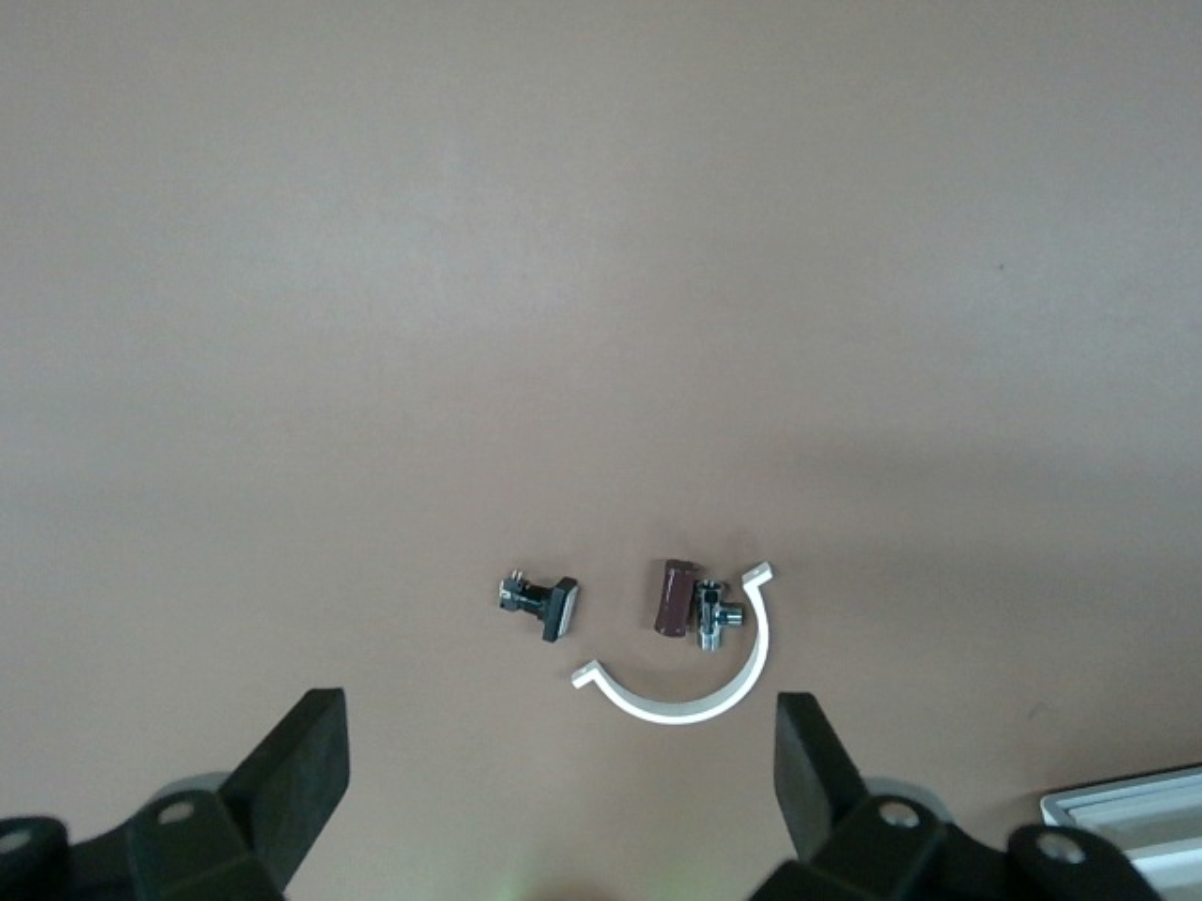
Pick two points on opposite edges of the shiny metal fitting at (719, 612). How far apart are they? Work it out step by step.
Actual span ≈ 4.8 cm
Edge pixels: (717, 583), (721, 637)
Apparent span = sqrt((721 - 717)^2 + (637 - 583)^2) = 54 px
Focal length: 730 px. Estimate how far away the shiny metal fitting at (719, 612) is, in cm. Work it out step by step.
Distance = focal length * actual span / apparent span = 730 * 4.8 / 54 = 64.9 cm
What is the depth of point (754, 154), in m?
0.575
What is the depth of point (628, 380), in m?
0.612
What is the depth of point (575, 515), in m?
0.634
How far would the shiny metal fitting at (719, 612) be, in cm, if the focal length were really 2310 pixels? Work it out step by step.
Distance = focal length * actual span / apparent span = 2310 * 4.8 / 54 = 205.3 cm
